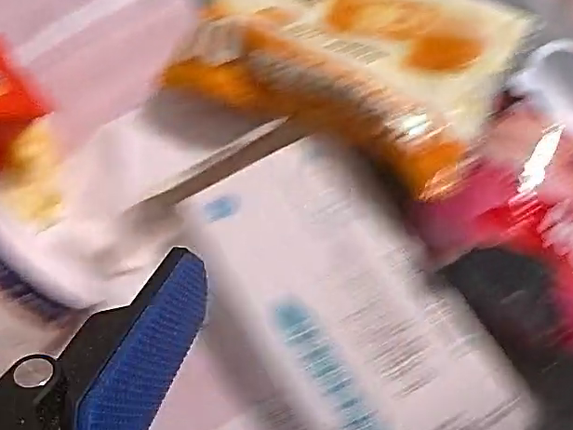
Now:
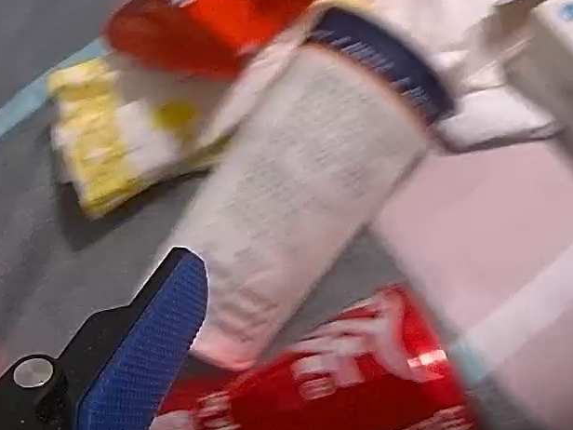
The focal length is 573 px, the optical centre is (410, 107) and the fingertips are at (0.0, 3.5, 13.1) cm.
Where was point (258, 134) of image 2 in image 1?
out of view
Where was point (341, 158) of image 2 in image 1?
out of view
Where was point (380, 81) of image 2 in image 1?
out of view
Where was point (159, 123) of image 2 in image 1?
out of view
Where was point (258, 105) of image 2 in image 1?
out of view
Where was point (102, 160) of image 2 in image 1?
out of view
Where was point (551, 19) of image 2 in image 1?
[197, 215]
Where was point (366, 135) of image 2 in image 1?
out of view
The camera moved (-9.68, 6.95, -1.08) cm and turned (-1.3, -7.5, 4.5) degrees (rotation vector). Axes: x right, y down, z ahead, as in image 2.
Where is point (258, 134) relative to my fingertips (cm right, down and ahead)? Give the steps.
In image 1: out of view, so can't triangulate
Depth by eye ≈ 15.9 cm
Right of the camera = (x − centre x) × depth ÷ focal length = (258 − 410) × 15.9 ÷ 573 = -4.2 cm
Down from the camera = (y − centre y) × depth ÷ focal length = (134 − 107) × 15.9 ÷ 573 = 0.7 cm
Offset = (right, down, depth) − fingertips = (-4.2, 0.7, 15.9) − (0.0, 3.5, 13.1) = (-4.2, -2.8, 2.8) cm
If I closed now, would that point be between the fingertips? no
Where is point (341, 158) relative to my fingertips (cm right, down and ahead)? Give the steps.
In image 1: out of view, so can't triangulate
Depth by eye ≈ 15.8 cm
Right of the camera = (x − centre x) × depth ÷ focal length = (341 − 410) × 15.8 ÷ 573 = -1.9 cm
Down from the camera = (y − centre y) × depth ÷ focal length = (158 − 107) × 15.8 ÷ 573 = 1.4 cm
Offset = (right, down, depth) − fingertips = (-1.9, 1.4, 15.8) − (0.0, 3.5, 13.1) = (-1.9, -2.1, 2.7) cm
If I closed now, would that point be between the fingertips? no
